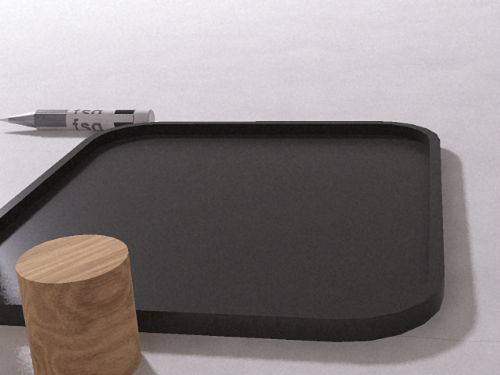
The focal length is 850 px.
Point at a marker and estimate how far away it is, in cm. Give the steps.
Position in the image: (81, 119)
Edges: (77, 109), (77, 130)
Size in the image = 130 − 109 = 21 px
Real size ≈ 1.8 cm
Depth = focal length × real size / size in the image = 850 × 1.8 / 21 = 72.9 cm
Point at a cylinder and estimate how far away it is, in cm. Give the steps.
Position in the image: (80, 306)
Edges: (23, 314), (133, 301)
Size in the image = √((133 − 23)² + (314 − 301)²) = 111 px
Real size ≈ 4.7 cm
Depth = focal length × real size / size in the image = 850 × 4.7 / 111 = 36.0 cm
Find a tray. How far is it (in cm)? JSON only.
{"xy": [251, 225], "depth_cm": 51.6}
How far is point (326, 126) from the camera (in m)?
0.68
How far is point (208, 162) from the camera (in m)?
0.63
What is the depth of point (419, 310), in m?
0.40
